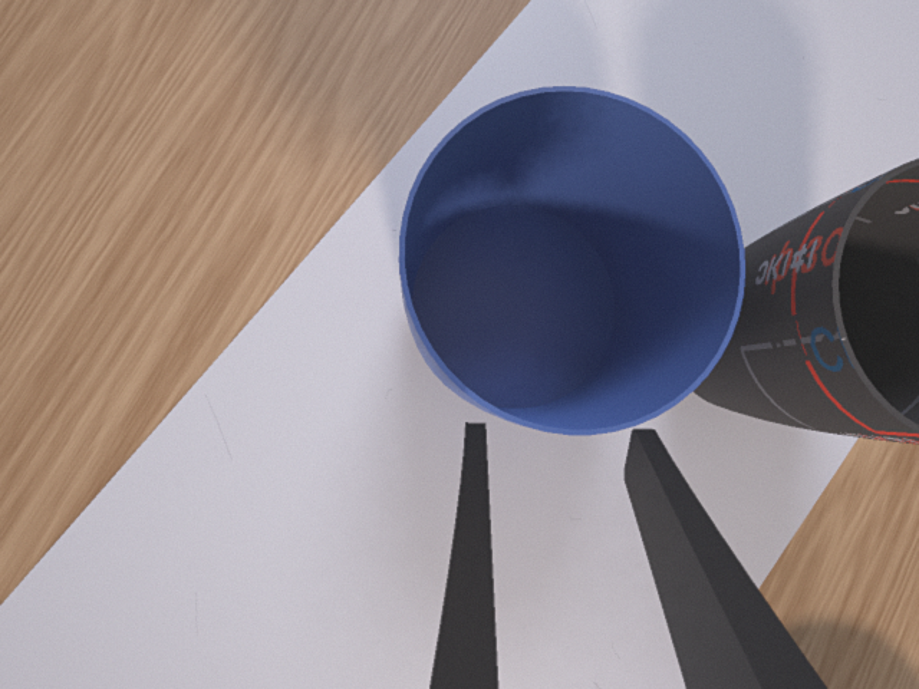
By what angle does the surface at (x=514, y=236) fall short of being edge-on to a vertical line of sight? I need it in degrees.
90

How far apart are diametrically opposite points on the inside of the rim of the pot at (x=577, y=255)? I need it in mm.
109

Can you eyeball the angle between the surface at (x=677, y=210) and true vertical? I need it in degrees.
2

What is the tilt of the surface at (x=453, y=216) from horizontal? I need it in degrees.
84

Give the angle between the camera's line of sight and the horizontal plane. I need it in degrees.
82

